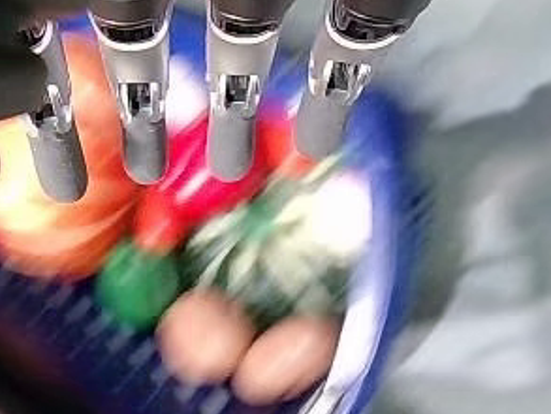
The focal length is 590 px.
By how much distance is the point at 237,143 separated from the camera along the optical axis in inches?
7.49

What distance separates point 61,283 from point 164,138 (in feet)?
1.463

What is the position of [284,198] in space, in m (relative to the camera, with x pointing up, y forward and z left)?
(0.006, 0.528, -0.006)

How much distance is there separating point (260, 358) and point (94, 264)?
18.8 centimetres

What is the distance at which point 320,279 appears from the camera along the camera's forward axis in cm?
52.9

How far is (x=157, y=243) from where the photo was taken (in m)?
0.558

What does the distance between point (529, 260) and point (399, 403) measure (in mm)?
220

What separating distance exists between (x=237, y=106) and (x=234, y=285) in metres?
0.386

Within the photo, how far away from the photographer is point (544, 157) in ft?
2.203

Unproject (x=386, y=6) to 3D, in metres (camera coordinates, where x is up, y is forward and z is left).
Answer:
(0.037, 0.127, -0.020)

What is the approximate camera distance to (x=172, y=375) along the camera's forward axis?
1.738 ft

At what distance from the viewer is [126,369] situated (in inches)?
20.74

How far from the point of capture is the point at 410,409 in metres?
0.736

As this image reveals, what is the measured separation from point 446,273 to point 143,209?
359 millimetres

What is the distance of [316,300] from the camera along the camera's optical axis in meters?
0.535

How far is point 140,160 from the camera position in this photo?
0.620 feet

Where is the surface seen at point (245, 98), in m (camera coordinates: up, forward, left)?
(0.029, 0.176, 0.009)
